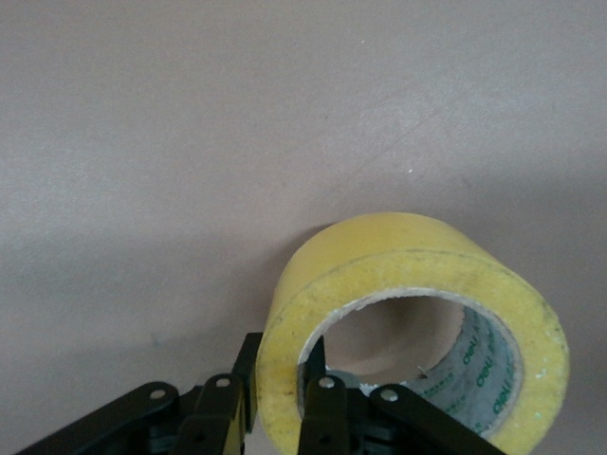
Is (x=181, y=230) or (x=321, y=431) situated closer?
(x=321, y=431)

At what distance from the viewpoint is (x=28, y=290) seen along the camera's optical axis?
0.181 metres

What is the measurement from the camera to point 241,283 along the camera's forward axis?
190 millimetres

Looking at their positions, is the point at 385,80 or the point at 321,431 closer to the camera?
the point at 321,431

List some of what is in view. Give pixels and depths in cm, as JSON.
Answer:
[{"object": "tape", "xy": [417, 314], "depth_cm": 19.5}]

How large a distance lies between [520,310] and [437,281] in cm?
3.0

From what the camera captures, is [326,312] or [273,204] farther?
[273,204]

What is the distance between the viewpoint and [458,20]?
0.612ft

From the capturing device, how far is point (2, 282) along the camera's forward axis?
0.180 meters

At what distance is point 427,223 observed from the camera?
0.152 metres

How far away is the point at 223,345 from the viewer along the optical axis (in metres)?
0.192

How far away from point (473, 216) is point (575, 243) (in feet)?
0.206

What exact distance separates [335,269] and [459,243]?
0.157 feet

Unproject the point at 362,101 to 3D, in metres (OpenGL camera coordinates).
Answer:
(0.029, 0.066, -0.186)

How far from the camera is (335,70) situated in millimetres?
184

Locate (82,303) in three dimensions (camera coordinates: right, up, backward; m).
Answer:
(-0.113, -0.037, -0.184)

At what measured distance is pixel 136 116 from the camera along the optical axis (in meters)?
0.177

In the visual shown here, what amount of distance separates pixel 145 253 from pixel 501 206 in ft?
0.620
